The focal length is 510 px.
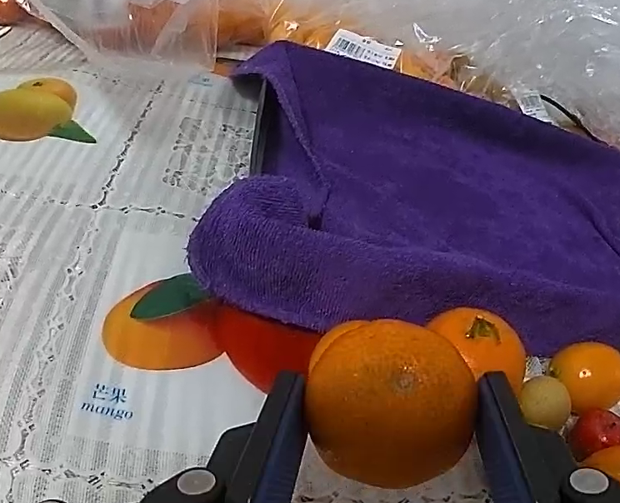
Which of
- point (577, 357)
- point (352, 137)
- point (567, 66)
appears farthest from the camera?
point (567, 66)

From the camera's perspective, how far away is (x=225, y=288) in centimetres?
18.0

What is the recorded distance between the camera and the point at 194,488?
2.97 inches

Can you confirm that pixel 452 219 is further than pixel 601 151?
No

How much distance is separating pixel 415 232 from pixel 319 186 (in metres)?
0.05

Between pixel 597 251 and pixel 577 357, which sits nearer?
pixel 577 357

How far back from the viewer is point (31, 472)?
121 mm

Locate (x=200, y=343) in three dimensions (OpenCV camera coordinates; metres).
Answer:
(-0.039, 0.032, 0.174)

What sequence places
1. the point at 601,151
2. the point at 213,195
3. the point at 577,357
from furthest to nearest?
the point at 601,151 > the point at 213,195 > the point at 577,357

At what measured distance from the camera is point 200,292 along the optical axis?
19.1cm

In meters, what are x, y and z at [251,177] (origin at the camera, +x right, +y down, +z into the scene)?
(-0.022, -0.027, 0.189)

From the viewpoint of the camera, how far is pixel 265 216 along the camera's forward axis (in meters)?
0.18

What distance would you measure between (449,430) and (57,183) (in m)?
0.20

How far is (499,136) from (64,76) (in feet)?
1.02

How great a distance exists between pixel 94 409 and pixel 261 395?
0.180 ft

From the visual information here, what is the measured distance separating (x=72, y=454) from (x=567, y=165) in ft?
1.28

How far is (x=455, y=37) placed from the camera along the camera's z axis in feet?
1.39

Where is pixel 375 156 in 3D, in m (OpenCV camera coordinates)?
(0.039, -0.057, 0.303)

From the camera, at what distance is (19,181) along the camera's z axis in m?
0.21

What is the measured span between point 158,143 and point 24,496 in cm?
19.0

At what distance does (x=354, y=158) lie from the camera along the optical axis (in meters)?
0.29

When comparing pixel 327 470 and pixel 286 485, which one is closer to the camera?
pixel 286 485

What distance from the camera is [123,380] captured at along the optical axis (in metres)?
0.15
